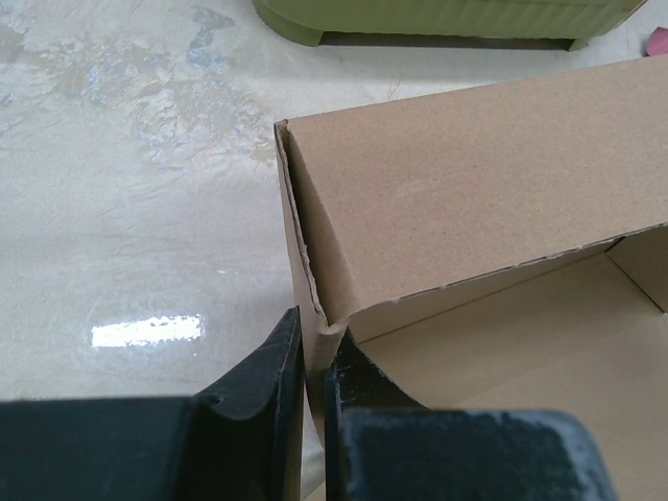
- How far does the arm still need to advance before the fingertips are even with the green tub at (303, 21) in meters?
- 0.240 m
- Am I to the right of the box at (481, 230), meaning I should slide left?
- nope
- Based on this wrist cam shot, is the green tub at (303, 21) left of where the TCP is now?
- yep
